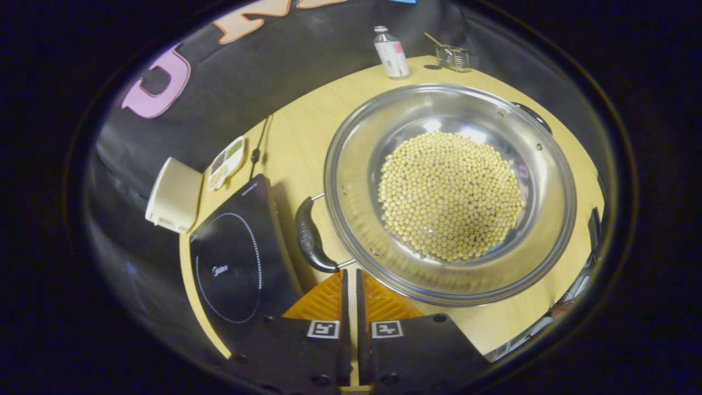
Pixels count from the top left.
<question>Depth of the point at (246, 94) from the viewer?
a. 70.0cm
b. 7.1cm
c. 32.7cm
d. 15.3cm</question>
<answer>c.</answer>
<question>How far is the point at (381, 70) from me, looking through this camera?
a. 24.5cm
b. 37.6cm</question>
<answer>b.</answer>
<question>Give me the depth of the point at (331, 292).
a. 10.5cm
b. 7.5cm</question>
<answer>a.</answer>
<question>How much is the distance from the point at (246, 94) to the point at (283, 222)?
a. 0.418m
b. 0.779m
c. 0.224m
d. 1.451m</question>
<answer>a.</answer>
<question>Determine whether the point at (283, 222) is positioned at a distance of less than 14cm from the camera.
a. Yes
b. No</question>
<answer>b.</answer>
